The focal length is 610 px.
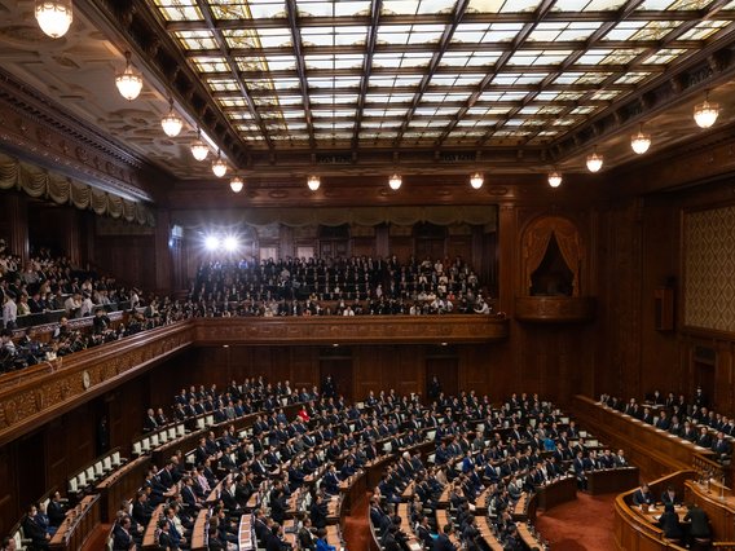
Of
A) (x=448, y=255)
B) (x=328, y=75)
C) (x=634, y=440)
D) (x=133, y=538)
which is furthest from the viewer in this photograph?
(x=448, y=255)

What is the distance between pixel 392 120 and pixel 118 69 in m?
6.65

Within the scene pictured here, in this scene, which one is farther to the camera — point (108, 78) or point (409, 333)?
point (409, 333)

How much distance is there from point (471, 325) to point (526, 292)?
210 centimetres

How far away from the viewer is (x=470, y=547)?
8047 mm

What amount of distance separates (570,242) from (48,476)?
50.1ft

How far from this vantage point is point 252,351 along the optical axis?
63.5ft

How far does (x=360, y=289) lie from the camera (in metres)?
19.9

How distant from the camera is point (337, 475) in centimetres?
1204

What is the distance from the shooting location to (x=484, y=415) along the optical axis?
16717mm

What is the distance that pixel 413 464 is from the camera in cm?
1271

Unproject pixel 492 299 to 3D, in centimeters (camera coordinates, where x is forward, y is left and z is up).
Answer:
(1935, -398, -76)

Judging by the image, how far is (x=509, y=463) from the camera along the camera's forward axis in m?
12.7

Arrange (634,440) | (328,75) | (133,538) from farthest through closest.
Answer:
(634,440), (328,75), (133,538)

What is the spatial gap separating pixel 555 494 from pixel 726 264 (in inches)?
289

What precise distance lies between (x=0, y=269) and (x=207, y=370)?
8.57 meters

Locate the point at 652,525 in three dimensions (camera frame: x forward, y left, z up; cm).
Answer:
(973, -458, -402)

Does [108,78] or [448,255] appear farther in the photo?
[448,255]

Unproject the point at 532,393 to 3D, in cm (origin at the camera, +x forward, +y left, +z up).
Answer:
(1914, -520, -373)

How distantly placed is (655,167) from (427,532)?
11.8 m

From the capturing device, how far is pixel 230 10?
817 cm

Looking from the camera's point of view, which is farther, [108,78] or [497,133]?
[497,133]

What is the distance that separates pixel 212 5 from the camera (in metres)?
8.01
